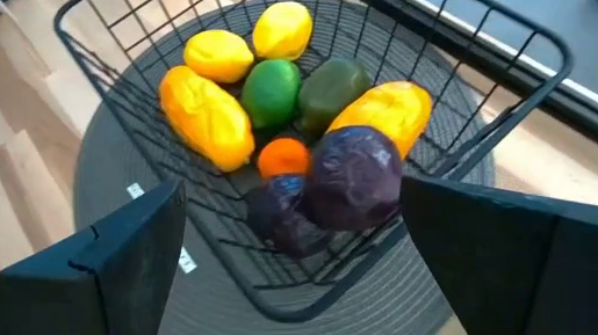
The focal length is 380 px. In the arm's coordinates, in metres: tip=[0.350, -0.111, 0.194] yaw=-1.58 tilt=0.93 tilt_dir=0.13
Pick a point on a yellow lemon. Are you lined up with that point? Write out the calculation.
Yellow lemon: at (282, 31)
Spot straight below the gripper: (322, 294)
Error right in the picture ≈ -0.018 m
Error up in the picture ≈ 0.220 m
Picture right, in the arm's axes = (cos(yaw), sin(yaw)) = (cos(-1.58), sin(-1.58)) = (-0.009, -1.000)
Picture up, in the arm's axes = (-sin(yaw), cos(yaw)) = (1.000, -0.009)
Move = error right * picture right + error up * picture up = -0.018 * (-0.009, -1.000) + 0.220 * (1.000, -0.009) = (0.220, 0.016) m
New position = tip + move = (0.350, -0.111) + (0.220, 0.016) = (0.570, -0.095) m
Distance to move = sqrt(0.220^2 + 0.016^2) = 0.221 m
Lined up (within 0.02 m)? 0.221 >= 0.02, so no
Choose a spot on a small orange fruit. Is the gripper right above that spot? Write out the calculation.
Small orange fruit: at (285, 154)
Spot straight below the gripper: (322, 294)
Error right in the picture ≈ -0.021 m
Error up in the picture ≈ 0.099 m
Picture right, in the arm's axes = (cos(yaw), sin(yaw)) = (cos(-1.58), sin(-1.58)) = (-0.009, -1.000)
Picture up, in the arm's axes = (-sin(yaw), cos(yaw)) = (1.000, -0.009)
Move = error right * picture right + error up * picture up = -0.021 * (-0.009, -1.000) + 0.099 * (1.000, -0.009) = (0.099, 0.020) m
New position = tip + move = (0.350, -0.111) + (0.099, 0.020) = (0.449, -0.091) m
Distance to move = sqrt(0.099^2 + 0.020^2) = 0.101 m
Lined up (within 0.02 m)? 0.101 >= 0.02, so no
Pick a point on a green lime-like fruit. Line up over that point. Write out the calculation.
Green lime-like fruit: at (272, 81)
Spot straight below the gripper: (322, 294)
Error right in the picture ≈ -0.028 m
Error up in the picture ≈ 0.162 m
Picture right, in the arm's axes = (cos(yaw), sin(yaw)) = (cos(-1.58), sin(-1.58)) = (-0.009, -1.000)
Picture up, in the arm's axes = (-sin(yaw), cos(yaw)) = (1.000, -0.009)
Move = error right * picture right + error up * picture up = -0.028 * (-0.009, -1.000) + 0.162 * (1.000, -0.009) = (0.162, 0.027) m
New position = tip + move = (0.350, -0.111) + (0.162, 0.027) = (0.512, -0.084) m
Distance to move = sqrt(0.162^2 + 0.027^2) = 0.164 m
Lined up before the move (within 0.02 m)? 0.164 >= 0.02, so no
